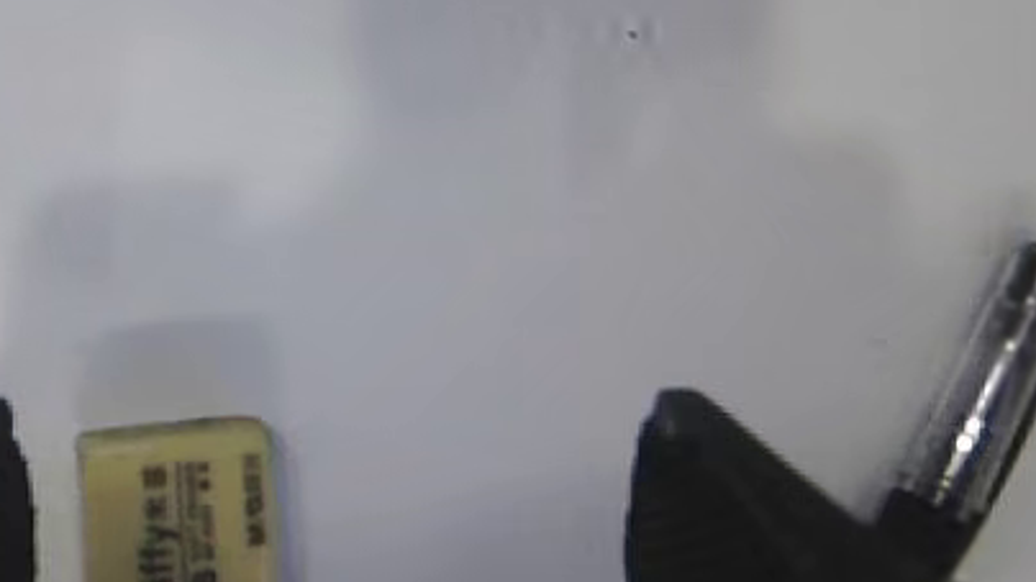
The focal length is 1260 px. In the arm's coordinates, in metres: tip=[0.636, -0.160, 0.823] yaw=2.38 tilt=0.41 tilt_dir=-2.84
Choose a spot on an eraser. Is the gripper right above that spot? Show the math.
Eraser: at (180, 567)
Going straight down, the gripper lands at: (257, 349)
Offset right in the image ~ -0.012 m
Offset up in the image ~ -0.021 m
Image right, in the arm's axes = (cos(yaw), sin(yaw)) = (cos(2.38), sin(2.38)) = (-0.724, 0.690)
Image up, in the arm's axes = (-sin(yaw), cos(yaw)) = (-0.690, -0.724)
Move = offset right * image right + offset up * image up = -0.012 * (-0.724, 0.690) + (-0.021) * (-0.690, -0.724) = (0.023, 0.007) m
New position = tip + move = (0.636, -0.160) + (0.023, 0.007) = (0.659, -0.153) m
Length of the move = sqrt(0.023**2 + 0.007**2) = 0.024 m
Lined up (within 0.02 m)? 0.024 >= 0.02, so no
